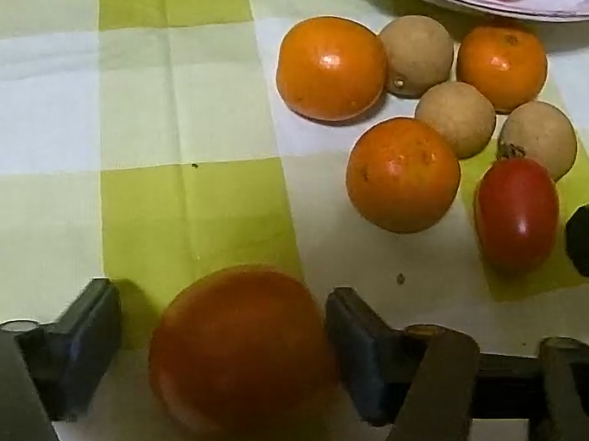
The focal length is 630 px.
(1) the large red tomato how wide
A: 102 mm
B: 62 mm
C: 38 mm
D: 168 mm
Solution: C: 38 mm
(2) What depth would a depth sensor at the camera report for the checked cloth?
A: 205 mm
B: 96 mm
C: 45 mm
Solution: A: 205 mm
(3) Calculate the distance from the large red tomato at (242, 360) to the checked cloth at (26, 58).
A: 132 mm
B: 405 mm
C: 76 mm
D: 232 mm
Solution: A: 132 mm
